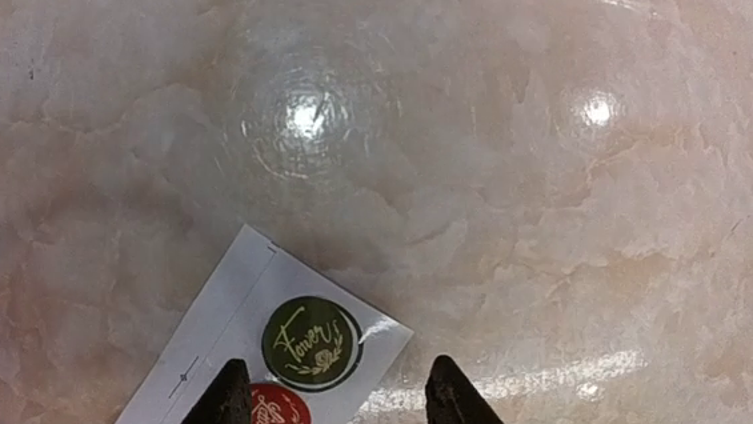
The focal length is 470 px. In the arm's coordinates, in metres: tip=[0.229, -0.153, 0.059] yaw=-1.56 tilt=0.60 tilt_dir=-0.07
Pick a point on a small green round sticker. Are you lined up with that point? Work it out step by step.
Small green round sticker: pixel (312, 347)
Where the gripper would land, going straight down: (330, 324)
Gap right in the picture ≈ -0.005 m
Gap up in the picture ≈ -0.008 m
Picture right, in the arm's axes = (cos(yaw), sin(yaw)) = (cos(-1.56), sin(-1.56)) = (0.011, -1.000)
Picture up, in the arm's axes = (-sin(yaw), cos(yaw)) = (1.000, 0.011)
Move = gap right · picture right + gap up · picture up = -0.005 · (0.011, -1.000) + (-0.008) · (1.000, 0.011) = (-0.008, 0.005) m
Target = tip + move = (0.229, -0.153) + (-0.008, 0.005) = (0.221, -0.148) m
Distance to move = √((-0.008)² + 0.005²) = 0.009 m
Lined up (within 0.02 m)? 0.009 < 0.02, so yes
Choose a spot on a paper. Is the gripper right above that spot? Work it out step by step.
Paper: pixel (256, 278)
Where the gripper would land, going straight down: (330, 324)
Gap right in the picture ≈ -0.023 m
Gap up in the picture ≈ 0.016 m
Picture right, in the arm's axes = (cos(yaw), sin(yaw)) = (cos(-1.56), sin(-1.56)) = (0.011, -1.000)
Picture up, in the arm's axes = (-sin(yaw), cos(yaw)) = (1.000, 0.011)
Move = gap right · picture right + gap up · picture up = -0.023 · (0.011, -1.000) + 0.016 · (1.000, 0.011) = (0.016, 0.023) m
Target = tip + move = (0.229, -0.153) + (0.016, 0.023) = (0.245, -0.130) m
Distance to move = √(0.016² + 0.023²) = 0.028 m
Lined up (within 0.02 m)? 0.028 ≥ 0.02, so no
